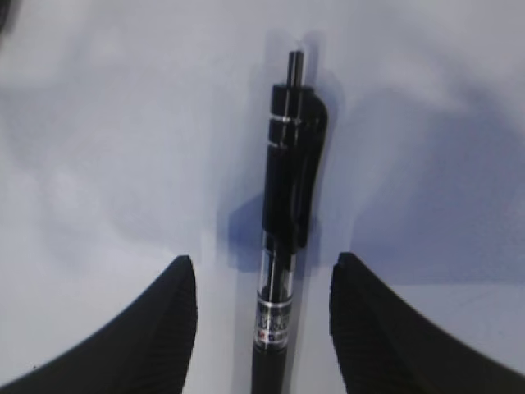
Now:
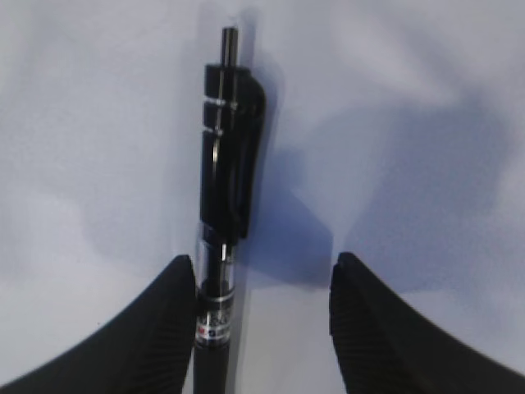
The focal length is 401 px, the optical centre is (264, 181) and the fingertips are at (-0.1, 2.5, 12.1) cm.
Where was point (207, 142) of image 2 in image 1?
[272, 156]
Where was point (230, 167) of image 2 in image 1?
[292, 182]
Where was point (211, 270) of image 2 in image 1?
[272, 277]
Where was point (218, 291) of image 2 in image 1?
[278, 298]
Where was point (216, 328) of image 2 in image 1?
[275, 333]
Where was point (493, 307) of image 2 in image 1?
out of view
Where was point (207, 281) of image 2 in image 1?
[267, 288]
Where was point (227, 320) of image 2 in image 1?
[286, 325]
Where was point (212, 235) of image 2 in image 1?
[274, 243]
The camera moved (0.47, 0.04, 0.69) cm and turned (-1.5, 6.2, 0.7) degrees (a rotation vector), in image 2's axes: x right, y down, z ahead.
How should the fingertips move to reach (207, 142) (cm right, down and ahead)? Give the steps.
Same point in image 1: (272, 156)
Lens distortion: small
With the camera's turn undone = (272, 156) rotated by (1.5, -6.2, -0.7) degrees = (228, 145)
Shift in x = 228 - 207 = 21 px
Pixels from centre = 228 - 264 = -36 px
Depth = (focal length × move right - pixels from centre × move ahead) / shift = (401 × 0.47 - (-36) × 0.69) / 21 = (188.47 - (-24.84)) / 21 = 213.31 / 21 = 10.2 cm
Right of the camera = (x - centre x) × depth / focal length = (207 - 264) × 10.2 / 401 = -1.4 cm
Down from the camera = (y - centre y) × depth / focal length = (142 - 181) × 10.2 / 401 = -1.0 cm
Offset = (right, down, depth) - fingertips = (-1.4, -1.0, 10.2) - (-0.1, 2.5, 12.1) = (-1.3, -3.5, -1.9) cm
Would closing now pinch that exact spot? no
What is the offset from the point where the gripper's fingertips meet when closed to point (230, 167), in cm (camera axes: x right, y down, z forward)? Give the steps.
Same point in image 1: (292, 182)
Lens distortion: small
With the camera's turn undone = (292, 182) rotated by (1.5, -6.2, -0.7) degrees = (249, 171)
Shift in x = 249 - 230 = 19 px
Pixels from centre = 249 - 264 = -15 px
Depth = (focal length × move right - pixels from centre × move ahead) / shift = (401 × 0.47 - (-15) × 0.69) / 19 = (188.47 - (-10.35)) / 19 = 198.82 / 19 = 10.5 cm
Right of the camera = (x - centre x) × depth / focal length = (230 - 264) × 10.5 / 401 = -0.9 cm
Down from the camera = (y - centre y) × depth / focal length = (167 - 181) × 10.5 / 401 = -0.4 cm
Offset = (right, down, depth) - fingertips = (-0.9, -0.4, 10.5) - (-0.1, 2.5, 12.1) = (-0.8, -2.9, -1.6) cm
Would closing now pinch that exact spot? no
